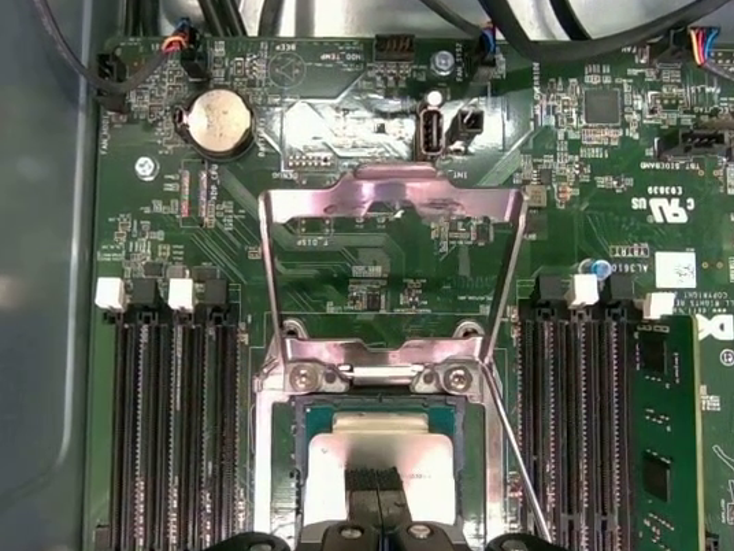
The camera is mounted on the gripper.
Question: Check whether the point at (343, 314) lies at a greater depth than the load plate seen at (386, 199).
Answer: Yes

